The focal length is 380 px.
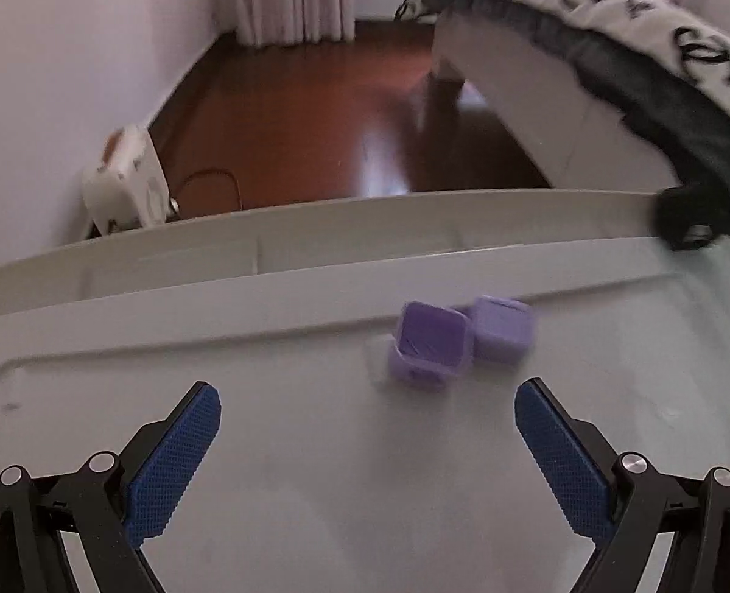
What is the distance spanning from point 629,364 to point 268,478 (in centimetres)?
19.5

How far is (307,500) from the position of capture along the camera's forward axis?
5.30 inches

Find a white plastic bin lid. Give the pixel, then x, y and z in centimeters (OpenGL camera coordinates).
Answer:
(305, 466), at (-2.5, -7.1, -14.3)

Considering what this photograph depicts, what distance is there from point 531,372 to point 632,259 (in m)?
0.13

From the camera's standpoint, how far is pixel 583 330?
185 millimetres

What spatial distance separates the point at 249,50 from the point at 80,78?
4.221ft

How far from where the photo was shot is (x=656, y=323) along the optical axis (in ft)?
0.61

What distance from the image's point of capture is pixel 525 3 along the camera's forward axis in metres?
0.47

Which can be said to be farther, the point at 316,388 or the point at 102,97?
the point at 102,97

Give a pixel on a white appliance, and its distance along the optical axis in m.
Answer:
(124, 186), 0.512 m

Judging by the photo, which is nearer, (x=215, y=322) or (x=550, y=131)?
(x=215, y=322)

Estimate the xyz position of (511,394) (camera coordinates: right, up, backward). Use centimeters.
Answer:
(6.9, -4.7, -16.4)

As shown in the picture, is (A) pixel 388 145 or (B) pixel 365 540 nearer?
(B) pixel 365 540

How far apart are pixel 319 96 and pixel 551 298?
123.8cm

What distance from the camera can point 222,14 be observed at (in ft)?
4.45

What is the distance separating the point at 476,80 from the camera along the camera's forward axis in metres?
0.94

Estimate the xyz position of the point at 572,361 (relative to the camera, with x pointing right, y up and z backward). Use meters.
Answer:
(0.109, -0.035, -0.173)

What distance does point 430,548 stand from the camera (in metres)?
0.12

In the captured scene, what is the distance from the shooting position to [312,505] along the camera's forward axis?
0.13 meters
